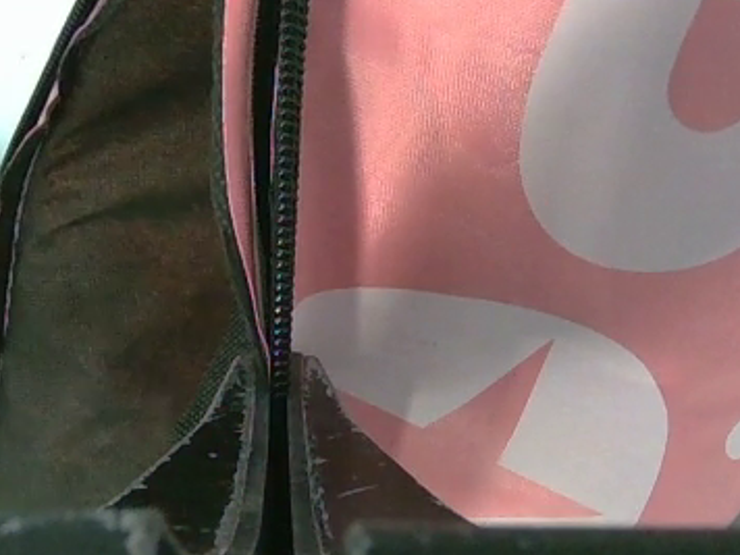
The estimated depth of pixel column 360, row 335 from the camera is 15.6 centimetres.
Weighing pixel column 587, row 248 against pixel column 163, row 493 for camera distance, the nearer is pixel column 163, row 493.
In camera coordinates, pixel column 30, row 19 has a depth of 50.9 centimetres.
The distance from the camera to pixel column 697, row 395 is 18.6 centimetres.
Depth comparison of pixel column 684, row 167 and pixel column 229, row 80: the farther is pixel column 684, row 167.
Pixel column 163, row 493 lies at a distance from pixel column 587, row 248 of about 10.3 centimetres.
Between pixel column 30, row 19 and pixel column 360, row 335, the distance is 45.3 centimetres.
